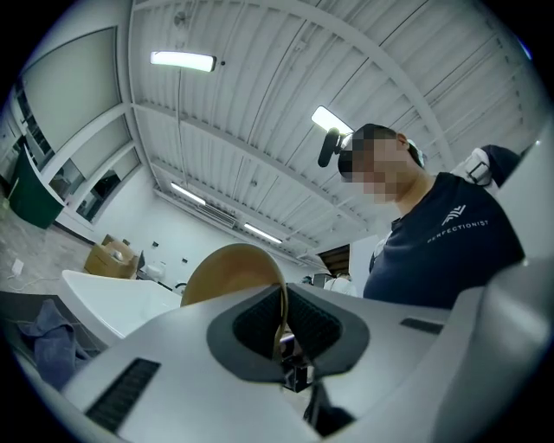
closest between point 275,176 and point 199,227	point 275,176
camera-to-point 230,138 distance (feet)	6.1
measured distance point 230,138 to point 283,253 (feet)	13.6
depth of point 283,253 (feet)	16.2
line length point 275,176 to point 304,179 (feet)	1.8
